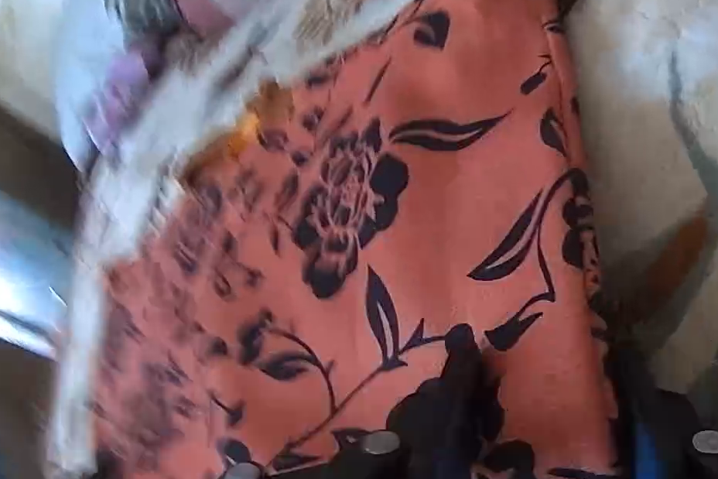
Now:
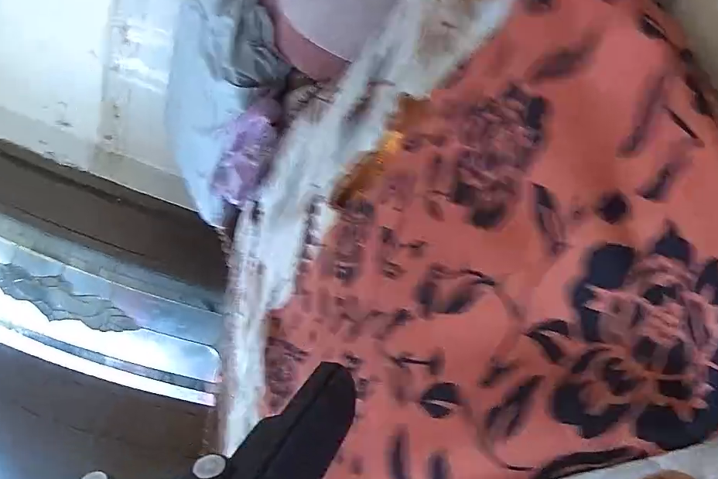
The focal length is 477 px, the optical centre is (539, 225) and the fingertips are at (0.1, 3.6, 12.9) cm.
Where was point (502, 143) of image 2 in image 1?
[351, 196]
